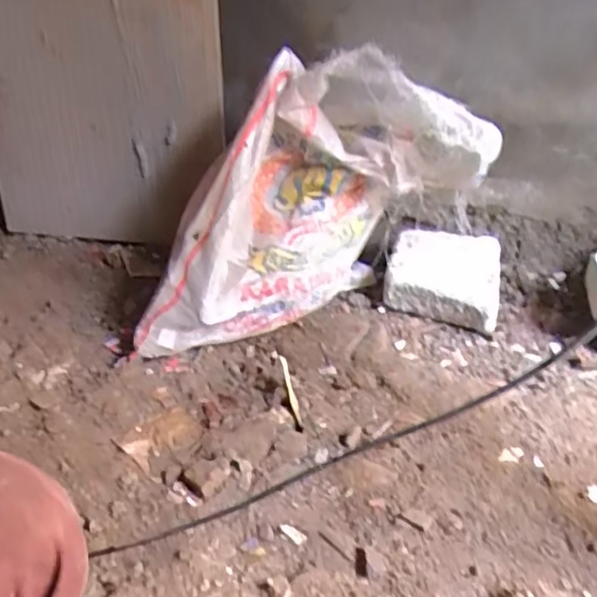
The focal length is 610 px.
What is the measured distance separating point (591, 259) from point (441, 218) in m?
0.271

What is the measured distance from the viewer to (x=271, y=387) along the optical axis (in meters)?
0.925

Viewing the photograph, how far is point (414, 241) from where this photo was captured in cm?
115.6

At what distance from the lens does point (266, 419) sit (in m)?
0.864

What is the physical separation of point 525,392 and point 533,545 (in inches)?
9.78

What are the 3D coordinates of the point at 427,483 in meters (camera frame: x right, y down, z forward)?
(0.162, 0.233, 0.764)

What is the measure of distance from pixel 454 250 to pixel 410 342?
8.69 inches

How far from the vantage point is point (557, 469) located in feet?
2.519

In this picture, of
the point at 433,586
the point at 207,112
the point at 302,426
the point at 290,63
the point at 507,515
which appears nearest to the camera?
the point at 433,586

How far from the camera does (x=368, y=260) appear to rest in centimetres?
111.2

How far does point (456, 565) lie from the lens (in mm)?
679

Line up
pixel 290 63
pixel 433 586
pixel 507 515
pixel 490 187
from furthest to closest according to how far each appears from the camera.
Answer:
pixel 490 187 > pixel 290 63 > pixel 507 515 > pixel 433 586

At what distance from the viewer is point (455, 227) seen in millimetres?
1162

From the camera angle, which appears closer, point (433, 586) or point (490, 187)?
point (433, 586)

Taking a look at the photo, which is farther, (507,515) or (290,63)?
(290,63)

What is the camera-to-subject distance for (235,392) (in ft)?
3.064

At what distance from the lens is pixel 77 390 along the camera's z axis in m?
0.950

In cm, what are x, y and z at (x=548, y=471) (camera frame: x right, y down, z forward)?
(31.5, 21.9, 76.4)

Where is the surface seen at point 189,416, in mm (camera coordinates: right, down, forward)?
(-160, 173, 889)

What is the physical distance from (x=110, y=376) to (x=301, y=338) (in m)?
0.322

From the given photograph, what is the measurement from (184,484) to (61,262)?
2.340 ft

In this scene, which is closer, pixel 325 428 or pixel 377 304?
pixel 325 428

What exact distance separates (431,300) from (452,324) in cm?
5.8
